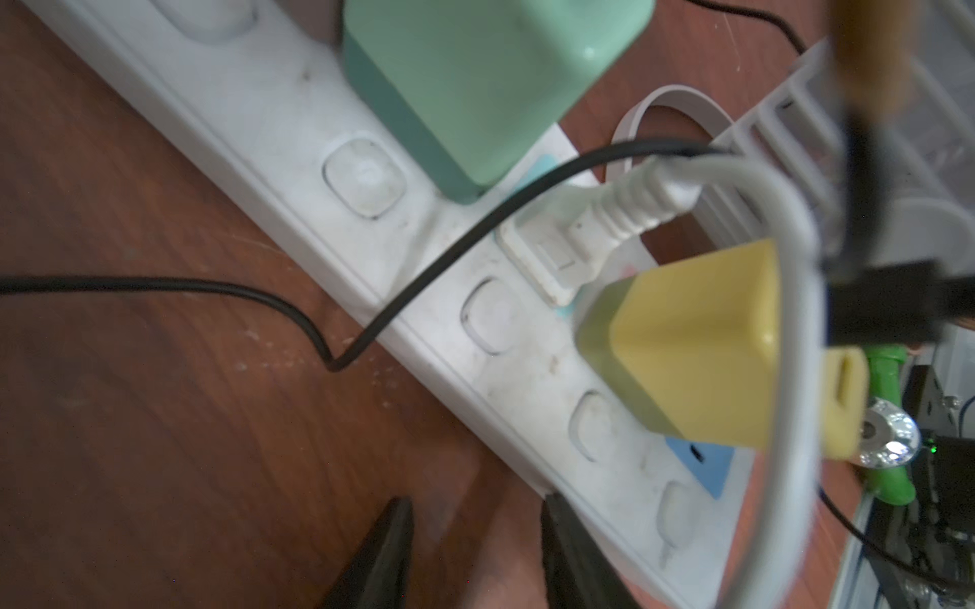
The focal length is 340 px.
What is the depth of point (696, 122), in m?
0.18
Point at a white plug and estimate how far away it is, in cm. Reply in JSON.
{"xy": [560, 237], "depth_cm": 8.2}
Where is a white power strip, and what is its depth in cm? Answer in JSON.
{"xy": [248, 96], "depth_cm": 7.3}
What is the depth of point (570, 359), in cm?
9.4
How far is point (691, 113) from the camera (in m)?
0.18
